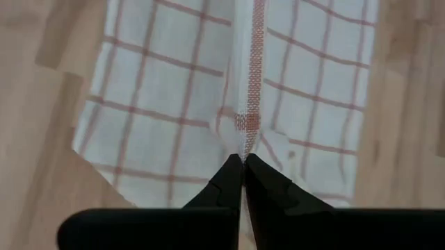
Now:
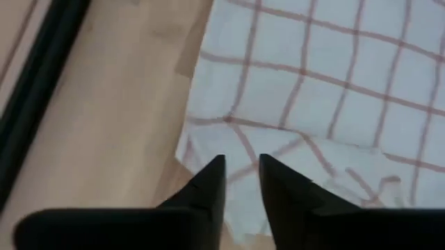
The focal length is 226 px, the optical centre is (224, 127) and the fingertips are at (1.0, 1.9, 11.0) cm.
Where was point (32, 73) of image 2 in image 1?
out of view
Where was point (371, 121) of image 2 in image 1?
[267, 109]
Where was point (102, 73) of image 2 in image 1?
out of view
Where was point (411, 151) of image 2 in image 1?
[302, 134]
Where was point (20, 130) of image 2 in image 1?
out of view
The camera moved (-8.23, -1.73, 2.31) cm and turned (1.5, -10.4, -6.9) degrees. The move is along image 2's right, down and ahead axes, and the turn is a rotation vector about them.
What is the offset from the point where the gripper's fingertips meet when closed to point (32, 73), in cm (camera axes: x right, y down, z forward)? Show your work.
Match in image 1: out of view, so can't triangulate
Estimated depth ≈ 21.4 cm
Right of the camera ≈ -18.5 cm
Down from the camera ≈ -5.2 cm
From the fingertips = (right, down, depth) - fingertips = (-18.5, -5.2, 21.4) - (1.0, 1.9, 11.0) = (-19.5, -7.1, 10.4) cm
Is that point where the fingertips would close? no
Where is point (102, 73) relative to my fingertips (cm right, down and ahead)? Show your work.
Match in image 1: out of view, so can't triangulate
Estimated depth ≈ 23.4 cm
Right of the camera = (x - centre x) · depth / focal length = (102 - 224) · 23.4 / 226 = -12.6 cm
Down from the camera = (y - centre y) · depth / focal length = (73 - 127) · 23.4 / 226 = -5.6 cm
From the fingertips = (right, down, depth) - fingertips = (-12.6, -5.6, 23.4) - (1.0, 1.9, 11.0) = (-13.6, -7.5, 12.4) cm
Is that point where the fingertips would close? no
